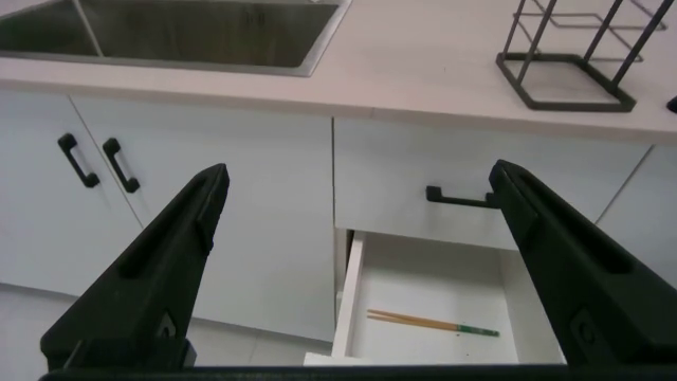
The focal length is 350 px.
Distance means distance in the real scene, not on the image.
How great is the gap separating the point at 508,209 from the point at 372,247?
622mm

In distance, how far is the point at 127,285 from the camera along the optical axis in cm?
7.6

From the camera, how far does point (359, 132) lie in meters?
0.438

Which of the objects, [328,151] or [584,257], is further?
[328,151]

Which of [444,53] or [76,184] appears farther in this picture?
[76,184]

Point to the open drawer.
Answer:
[354,307]

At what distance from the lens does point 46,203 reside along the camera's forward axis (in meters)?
0.661

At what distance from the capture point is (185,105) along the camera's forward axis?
45.2cm

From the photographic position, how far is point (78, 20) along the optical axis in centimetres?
81.9

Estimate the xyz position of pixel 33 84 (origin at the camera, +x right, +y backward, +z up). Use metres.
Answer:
(-0.404, -0.462, 0.152)

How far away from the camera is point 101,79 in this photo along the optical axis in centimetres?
45.8

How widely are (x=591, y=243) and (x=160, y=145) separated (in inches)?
21.22

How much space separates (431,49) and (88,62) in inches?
20.14

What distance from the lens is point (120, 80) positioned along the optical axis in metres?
0.454

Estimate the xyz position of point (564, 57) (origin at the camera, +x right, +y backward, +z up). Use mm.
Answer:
(324, -488, 199)

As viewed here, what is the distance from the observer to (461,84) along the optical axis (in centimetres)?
44.3

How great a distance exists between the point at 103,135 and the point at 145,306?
1.829 feet

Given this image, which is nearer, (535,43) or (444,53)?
(535,43)
